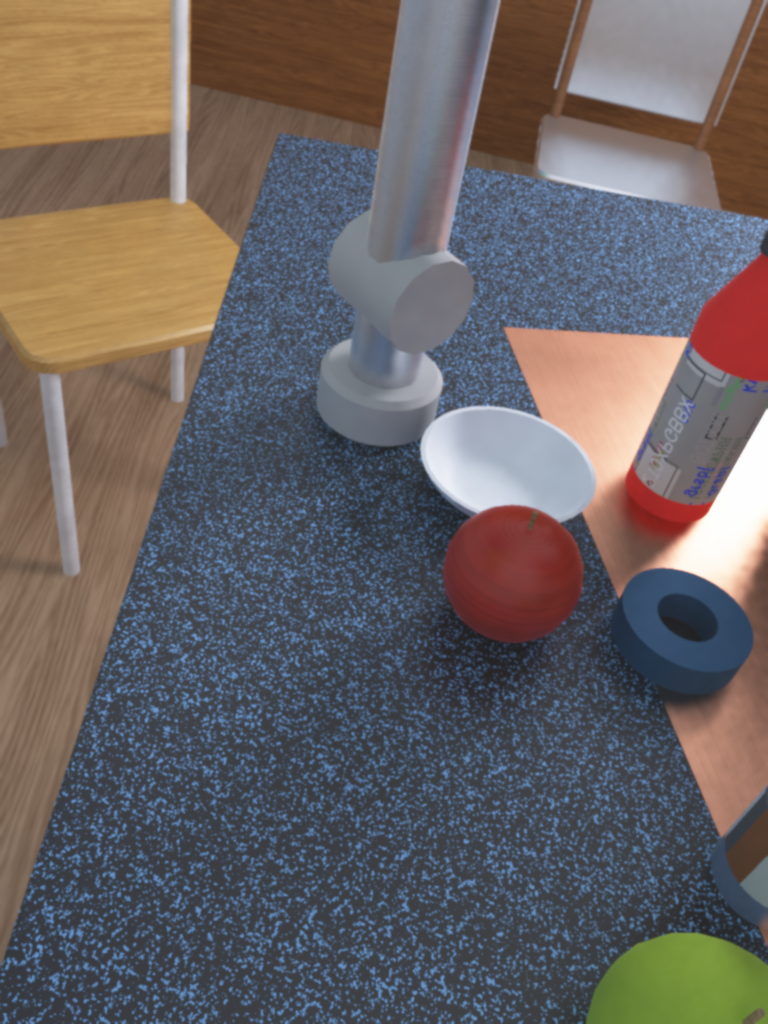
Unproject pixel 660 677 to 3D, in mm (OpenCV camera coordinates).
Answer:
(138, 83, 451)

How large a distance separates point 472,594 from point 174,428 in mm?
1582

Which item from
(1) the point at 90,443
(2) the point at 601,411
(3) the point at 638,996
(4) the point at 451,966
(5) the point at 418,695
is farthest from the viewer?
(1) the point at 90,443

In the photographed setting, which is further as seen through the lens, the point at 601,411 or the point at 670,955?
the point at 601,411

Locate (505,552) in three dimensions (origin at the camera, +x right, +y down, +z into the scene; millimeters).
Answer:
(57, 19, 420)

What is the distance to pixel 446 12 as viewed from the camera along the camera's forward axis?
39.9 centimetres

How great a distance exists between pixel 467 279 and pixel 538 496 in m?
0.13

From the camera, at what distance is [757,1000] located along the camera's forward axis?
281 millimetres

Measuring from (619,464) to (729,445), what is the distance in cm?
8.5

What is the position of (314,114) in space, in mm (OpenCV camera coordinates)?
(-254, -1451, 3299)

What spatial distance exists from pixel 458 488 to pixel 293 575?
0.12 meters

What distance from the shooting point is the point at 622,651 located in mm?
464

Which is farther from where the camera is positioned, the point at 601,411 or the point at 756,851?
the point at 601,411

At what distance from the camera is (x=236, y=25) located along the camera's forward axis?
10.361 feet

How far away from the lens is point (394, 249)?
0.48 m

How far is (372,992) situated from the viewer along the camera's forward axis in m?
0.33

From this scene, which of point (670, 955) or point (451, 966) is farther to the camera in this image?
point (451, 966)

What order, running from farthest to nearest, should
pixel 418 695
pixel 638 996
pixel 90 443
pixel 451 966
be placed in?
pixel 90 443 → pixel 418 695 → pixel 451 966 → pixel 638 996

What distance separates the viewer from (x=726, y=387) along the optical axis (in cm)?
48.3

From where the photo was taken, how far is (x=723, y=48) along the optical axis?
7.109 ft

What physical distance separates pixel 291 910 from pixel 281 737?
76 millimetres

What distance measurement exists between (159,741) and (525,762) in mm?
163

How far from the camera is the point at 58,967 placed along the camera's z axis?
0.32m
